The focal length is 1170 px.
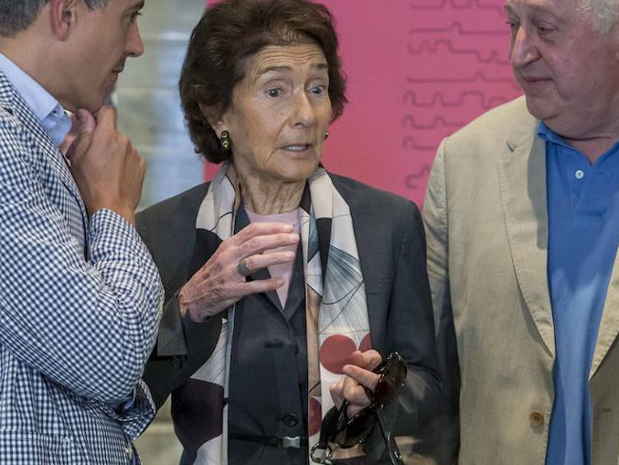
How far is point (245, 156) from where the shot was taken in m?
2.64

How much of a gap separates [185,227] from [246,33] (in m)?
0.45

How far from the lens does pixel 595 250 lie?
2550 millimetres

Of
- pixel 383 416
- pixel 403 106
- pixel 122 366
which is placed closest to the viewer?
pixel 122 366

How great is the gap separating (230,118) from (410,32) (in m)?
1.37

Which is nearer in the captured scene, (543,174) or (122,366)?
(122,366)

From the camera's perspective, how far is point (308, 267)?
259 centimetres

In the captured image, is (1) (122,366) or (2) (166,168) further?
(2) (166,168)

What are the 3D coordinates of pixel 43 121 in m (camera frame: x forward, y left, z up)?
(1.88, 0.42, 0.18)

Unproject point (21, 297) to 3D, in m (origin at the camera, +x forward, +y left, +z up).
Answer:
(1.69, 0.40, -0.09)

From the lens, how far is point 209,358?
254 centimetres

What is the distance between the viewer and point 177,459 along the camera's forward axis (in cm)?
428

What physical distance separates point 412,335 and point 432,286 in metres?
0.24

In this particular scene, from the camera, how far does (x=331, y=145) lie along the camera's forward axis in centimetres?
388

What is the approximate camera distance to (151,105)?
4.17 m

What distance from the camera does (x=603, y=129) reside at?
2616 mm

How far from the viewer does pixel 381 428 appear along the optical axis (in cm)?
226

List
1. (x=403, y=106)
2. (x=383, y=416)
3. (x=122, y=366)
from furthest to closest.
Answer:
(x=403, y=106) → (x=383, y=416) → (x=122, y=366)

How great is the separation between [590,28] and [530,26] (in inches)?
5.3

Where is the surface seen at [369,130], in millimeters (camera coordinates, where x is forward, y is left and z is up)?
(3866, -200, 338)

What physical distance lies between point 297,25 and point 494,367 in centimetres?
88

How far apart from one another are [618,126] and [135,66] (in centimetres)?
205

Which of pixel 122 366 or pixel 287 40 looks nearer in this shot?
pixel 122 366
